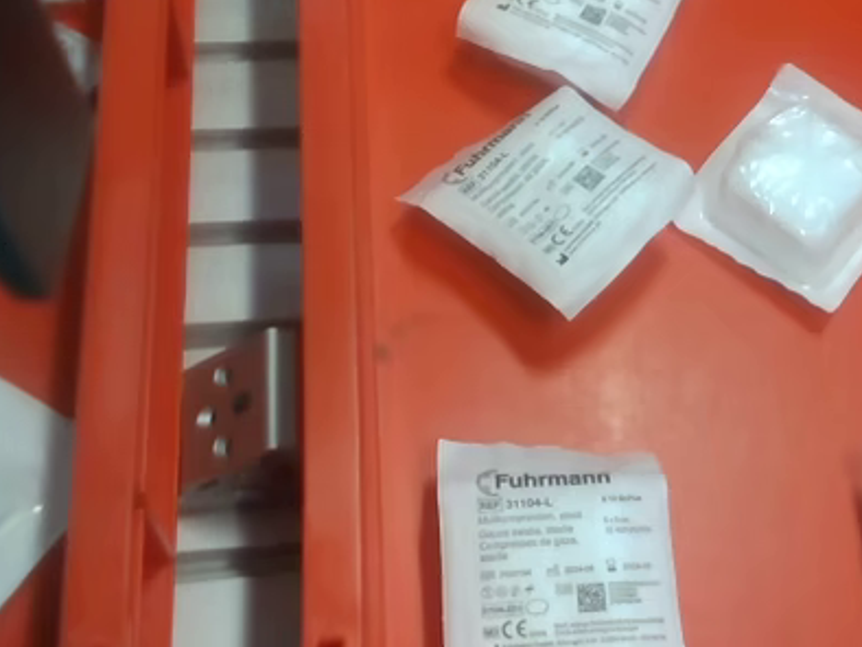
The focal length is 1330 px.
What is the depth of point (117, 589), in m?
0.335
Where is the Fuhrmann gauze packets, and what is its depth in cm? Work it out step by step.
Pixel: (561, 569)
Edges: (442, 578), (674, 570)
Size in the image = √((674 - 442)² + (578 - 570)²) = 232 px
Real size ≈ 6.9 cm
Distance from the camera = focal length × real size / size in the image = 1330 × 6.9 / 232 = 39.6 cm
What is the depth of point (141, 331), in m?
0.370
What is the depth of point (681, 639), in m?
0.393
